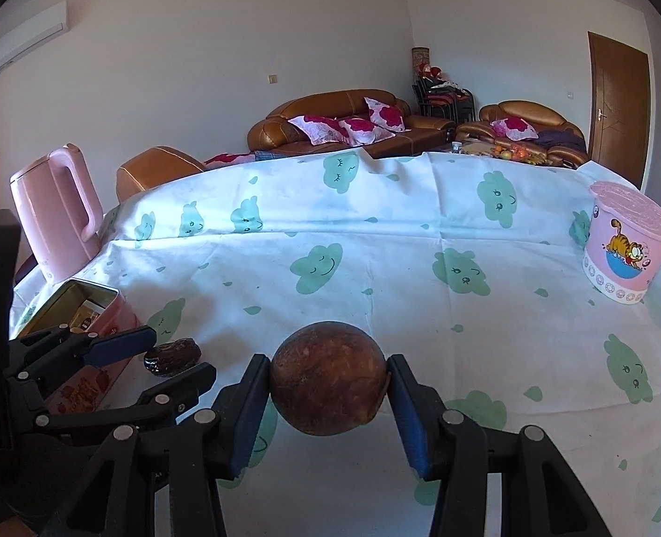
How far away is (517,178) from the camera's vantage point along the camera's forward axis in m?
0.26

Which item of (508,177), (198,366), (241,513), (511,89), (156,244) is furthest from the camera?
(511,89)

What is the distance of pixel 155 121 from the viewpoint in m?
1.71

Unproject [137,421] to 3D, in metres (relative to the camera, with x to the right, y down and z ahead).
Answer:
(-0.077, 0.060, 0.083)

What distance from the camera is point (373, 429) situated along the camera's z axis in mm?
131

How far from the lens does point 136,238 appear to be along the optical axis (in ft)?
1.23

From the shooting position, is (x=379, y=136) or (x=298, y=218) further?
(x=379, y=136)

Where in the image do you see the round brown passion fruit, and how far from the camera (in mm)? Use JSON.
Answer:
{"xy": [327, 385], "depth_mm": 95}

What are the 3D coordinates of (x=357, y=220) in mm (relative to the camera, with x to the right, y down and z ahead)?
(28, -51, 297)

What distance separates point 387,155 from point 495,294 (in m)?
2.24

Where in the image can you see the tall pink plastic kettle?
(58,212)

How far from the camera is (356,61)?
107.26 inches

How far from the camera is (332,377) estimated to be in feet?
0.32

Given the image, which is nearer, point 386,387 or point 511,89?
point 386,387

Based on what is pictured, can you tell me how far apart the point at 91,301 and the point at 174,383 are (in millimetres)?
242

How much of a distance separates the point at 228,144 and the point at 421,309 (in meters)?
2.50

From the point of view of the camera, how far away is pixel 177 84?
1702 millimetres

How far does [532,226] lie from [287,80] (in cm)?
281.6

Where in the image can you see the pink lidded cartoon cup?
[626, 250]

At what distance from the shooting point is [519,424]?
0.11 m
